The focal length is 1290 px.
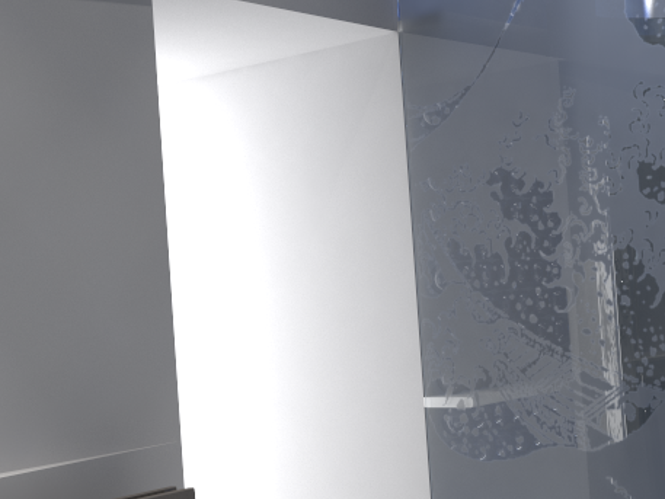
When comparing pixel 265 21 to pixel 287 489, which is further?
pixel 287 489

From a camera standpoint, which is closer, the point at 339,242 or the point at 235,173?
the point at 339,242

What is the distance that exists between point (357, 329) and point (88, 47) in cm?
139

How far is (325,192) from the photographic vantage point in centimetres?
409

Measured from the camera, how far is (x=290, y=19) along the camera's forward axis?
3.62m

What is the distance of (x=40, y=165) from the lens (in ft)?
9.46

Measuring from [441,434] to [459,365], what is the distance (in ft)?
0.71

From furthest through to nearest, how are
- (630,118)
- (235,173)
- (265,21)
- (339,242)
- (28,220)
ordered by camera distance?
(235,173) > (339,242) > (265,21) > (630,118) > (28,220)

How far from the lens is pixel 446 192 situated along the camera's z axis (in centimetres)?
375

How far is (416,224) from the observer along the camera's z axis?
3.82m

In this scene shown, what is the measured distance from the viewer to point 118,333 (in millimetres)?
3011

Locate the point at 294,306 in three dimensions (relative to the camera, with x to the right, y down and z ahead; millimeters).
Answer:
(-121, 184, 4189)

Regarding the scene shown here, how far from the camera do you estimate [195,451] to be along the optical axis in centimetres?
451

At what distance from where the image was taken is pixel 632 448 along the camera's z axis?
3.36m

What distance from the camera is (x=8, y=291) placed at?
280 centimetres

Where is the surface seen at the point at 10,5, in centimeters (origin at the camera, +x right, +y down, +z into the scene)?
(-70, -53, 286)

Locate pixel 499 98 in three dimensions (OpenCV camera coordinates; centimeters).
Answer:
(47, -43, 362)

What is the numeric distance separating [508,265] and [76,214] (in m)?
1.27

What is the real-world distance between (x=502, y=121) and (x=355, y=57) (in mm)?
604

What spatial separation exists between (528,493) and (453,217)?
0.82 metres

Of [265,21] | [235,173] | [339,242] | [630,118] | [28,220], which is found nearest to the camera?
[28,220]

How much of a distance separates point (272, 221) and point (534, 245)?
103 cm

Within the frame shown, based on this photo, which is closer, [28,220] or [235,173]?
[28,220]
